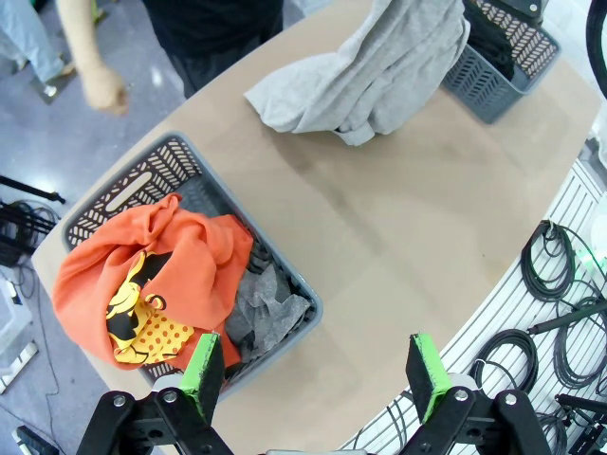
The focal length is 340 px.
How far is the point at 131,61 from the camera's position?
157.3 centimetres

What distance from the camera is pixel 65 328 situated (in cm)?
29.4

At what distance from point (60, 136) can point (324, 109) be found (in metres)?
1.774

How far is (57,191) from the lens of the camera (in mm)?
1444

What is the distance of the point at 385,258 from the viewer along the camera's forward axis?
0.506 meters

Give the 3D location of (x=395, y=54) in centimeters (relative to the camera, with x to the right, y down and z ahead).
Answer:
(9.4, -17.5, 31.0)

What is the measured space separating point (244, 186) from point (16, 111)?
2.141 metres

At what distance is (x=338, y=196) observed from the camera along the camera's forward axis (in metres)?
0.526

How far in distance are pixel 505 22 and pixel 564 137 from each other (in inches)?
10.58

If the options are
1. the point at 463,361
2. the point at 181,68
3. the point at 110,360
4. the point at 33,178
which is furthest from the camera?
the point at 33,178

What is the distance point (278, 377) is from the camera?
0.471 m

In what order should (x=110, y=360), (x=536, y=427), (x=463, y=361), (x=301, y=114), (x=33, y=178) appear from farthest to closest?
(x=33, y=178), (x=463, y=361), (x=301, y=114), (x=110, y=360), (x=536, y=427)

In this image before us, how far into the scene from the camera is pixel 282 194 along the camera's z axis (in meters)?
0.527

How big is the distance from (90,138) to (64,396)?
1.314m

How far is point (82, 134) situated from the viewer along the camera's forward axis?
1496 millimetres

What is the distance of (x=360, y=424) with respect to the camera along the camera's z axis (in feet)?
1.489

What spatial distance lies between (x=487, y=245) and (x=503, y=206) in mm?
79

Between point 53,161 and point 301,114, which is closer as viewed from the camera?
point 301,114

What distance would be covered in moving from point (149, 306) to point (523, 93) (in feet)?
1.921

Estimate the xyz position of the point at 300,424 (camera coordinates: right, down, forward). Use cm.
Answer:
(-0.4, 29.3, 45.5)

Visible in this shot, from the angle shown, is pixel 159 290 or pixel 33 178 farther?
pixel 33 178

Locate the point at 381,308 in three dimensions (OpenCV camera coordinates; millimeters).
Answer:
(117, 120, 491)

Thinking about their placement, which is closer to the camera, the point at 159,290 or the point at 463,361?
the point at 159,290
